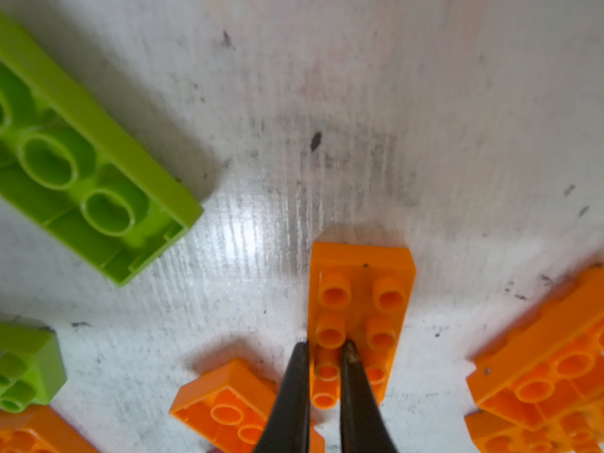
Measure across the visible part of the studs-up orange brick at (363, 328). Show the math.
Physical span ~ 3.1 cm
Endpoints: (308, 324), (400, 331)
Apparent span = sqrt((400 - 308)**2 + (331 - 324)**2) = 92 px
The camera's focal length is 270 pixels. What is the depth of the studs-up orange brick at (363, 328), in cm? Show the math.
Depth = focal length * physical span / apparent span = 270 * 3.1 / 92 = 9.1 cm
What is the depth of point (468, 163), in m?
0.082
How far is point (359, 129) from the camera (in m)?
0.077
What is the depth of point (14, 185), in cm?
7.0
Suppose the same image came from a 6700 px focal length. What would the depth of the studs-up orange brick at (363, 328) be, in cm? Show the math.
Depth = focal length * physical span / apparent span = 6700 * 3.1 / 92 = 225.8 cm
